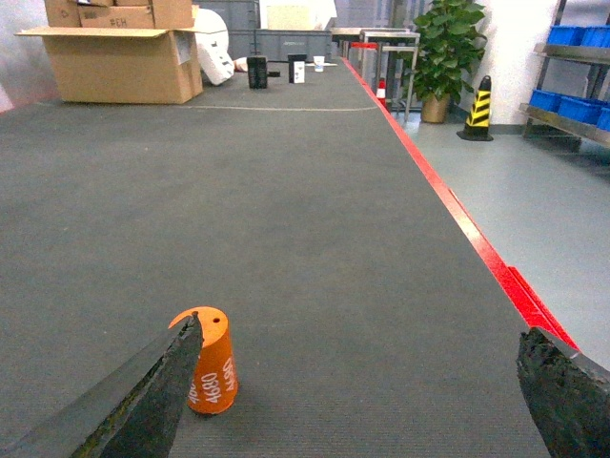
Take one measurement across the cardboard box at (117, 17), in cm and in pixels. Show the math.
Actual span ~ 25.7 cm
Opposite edges: (80, 17), (152, 17)
Apparent span = 152 - 80 = 72 px
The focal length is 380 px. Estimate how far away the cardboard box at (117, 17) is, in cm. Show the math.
Distance = focal length * actual span / apparent span = 380 * 25.7 / 72 = 135.6 cm
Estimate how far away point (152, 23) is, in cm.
130.3
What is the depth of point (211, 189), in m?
0.73
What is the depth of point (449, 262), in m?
0.52
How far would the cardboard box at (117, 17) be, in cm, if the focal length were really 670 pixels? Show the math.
Distance = focal length * actual span / apparent span = 670 * 25.7 / 72 = 239.2 cm
